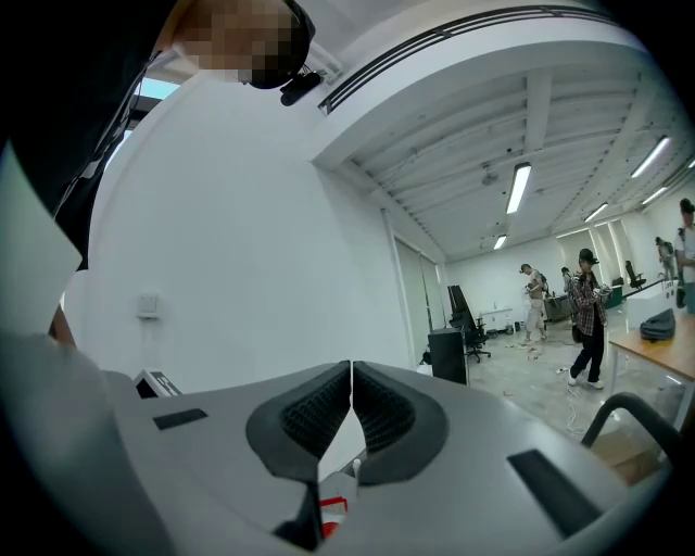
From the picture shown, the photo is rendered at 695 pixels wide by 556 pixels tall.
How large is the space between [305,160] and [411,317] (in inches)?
96.93

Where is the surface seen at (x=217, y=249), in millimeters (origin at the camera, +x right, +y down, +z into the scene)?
(-578, -135, 574)

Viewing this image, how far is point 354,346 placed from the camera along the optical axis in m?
1.079

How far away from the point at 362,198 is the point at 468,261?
14.236ft

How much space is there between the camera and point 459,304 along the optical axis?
13.795 feet

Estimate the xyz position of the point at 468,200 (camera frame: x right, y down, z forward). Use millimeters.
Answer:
(1843, -1292, 2152)

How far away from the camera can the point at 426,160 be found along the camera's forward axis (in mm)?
1450

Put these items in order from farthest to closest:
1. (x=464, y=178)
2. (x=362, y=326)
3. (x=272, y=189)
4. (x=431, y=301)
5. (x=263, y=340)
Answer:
(x=431, y=301) > (x=464, y=178) > (x=362, y=326) > (x=272, y=189) > (x=263, y=340)

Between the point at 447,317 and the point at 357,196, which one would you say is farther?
the point at 447,317

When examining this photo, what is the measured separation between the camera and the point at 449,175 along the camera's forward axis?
65.39 inches

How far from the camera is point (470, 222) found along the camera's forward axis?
2.854 meters

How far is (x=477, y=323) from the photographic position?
13.484 ft

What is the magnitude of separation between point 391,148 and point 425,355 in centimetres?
300.8

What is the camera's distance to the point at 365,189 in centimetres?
162.8

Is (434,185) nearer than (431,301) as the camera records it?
Yes

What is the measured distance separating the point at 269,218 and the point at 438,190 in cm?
219.8

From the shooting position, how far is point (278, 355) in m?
0.683
